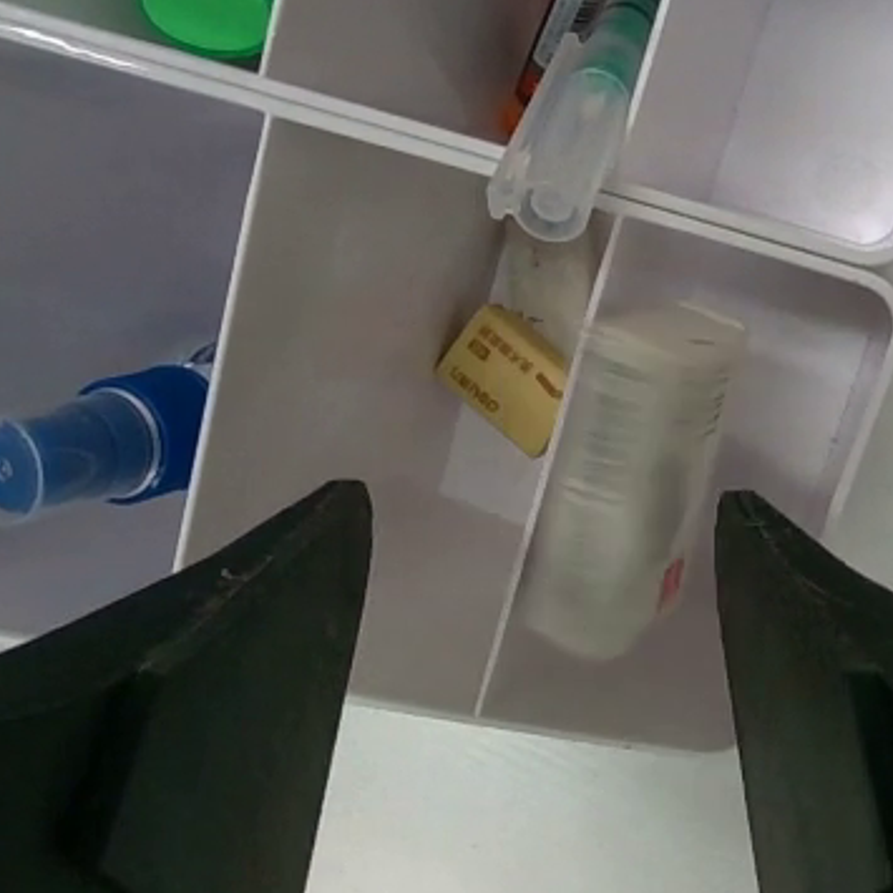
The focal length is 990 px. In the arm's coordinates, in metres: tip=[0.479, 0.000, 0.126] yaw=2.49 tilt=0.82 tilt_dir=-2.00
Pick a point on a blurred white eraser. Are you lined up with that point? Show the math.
Blurred white eraser: at (635, 481)
Where the gripper would land if it went straight down: (570, 480)
Error right in the picture ≈ 0.010 m
Error up in the picture ≈ 0.000 m
Picture right, in the arm's axes = (cos(yaw), sin(yaw)) = (cos(2.49), sin(2.49)) = (-0.795, 0.606)
Picture up, in the arm's axes = (-sin(yaw), cos(yaw)) = (-0.606, -0.795)
Move = error right · picture right + error up · picture up = 0.010 · (-0.795, 0.606) + 0.000 · (-0.606, -0.795) = (-0.008, 0.006) m
Goal = tip + move = (0.479, 0.000) + (-0.008, 0.006) = (0.471, 0.006) m
Distance to move = √((-0.008)² + 0.006²) = 0.010 m
Lined up (within 0.02 m)? 0.010 < 0.02, so yes
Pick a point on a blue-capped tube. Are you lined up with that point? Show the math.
Blue-capped tube: at (64, 461)
Where the gripper would land if it went straight down: (570, 480)
Error right in the picture ≈ -0.071 m
Error up in the picture ≈ 0.006 m
Picture right, in the arm's axes = (cos(yaw), sin(yaw)) = (cos(2.49), sin(2.49)) = (-0.795, 0.606)
Picture up, in the arm's axes = (-sin(yaw), cos(yaw)) = (-0.606, -0.795)
Move = error right · picture right + error up · picture up = -0.071 · (-0.795, 0.606) + 0.006 · (-0.606, -0.795) = (0.053, -0.048) m
Goal = tip + move = (0.479, 0.000) + (0.053, -0.048) = (0.532, -0.048) m
Distance to move = √(0.053² + (-0.048)²) = 0.072 m
Lined up (within 0.02 m)? 0.072 ≥ 0.02, so no
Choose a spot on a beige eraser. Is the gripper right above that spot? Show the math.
Beige eraser: at (496, 381)
Where the gripper would land if it went straight down: (570, 480)
Error right in the picture ≈ -0.034 m
Error up in the picture ≈ 0.012 m
Picture right, in the arm's axes = (cos(yaw), sin(yaw)) = (cos(2.49), sin(2.49)) = (-0.795, 0.606)
Picture up, in the arm's axes = (-sin(yaw), cos(yaw)) = (-0.606, -0.795)
Move = error right · picture right + error up · picture up = -0.034 · (-0.795, 0.606) + 0.012 · (-0.606, -0.795) = (0.020, -0.030) m
Goal = tip + move = (0.479, 0.000) + (0.020, -0.030) = (0.499, -0.030) m
Distance to move = √(0.020² + (-0.030)²) = 0.036 m
Lined up (within 0.02 m)? 0.036 ≥ 0.02, so no
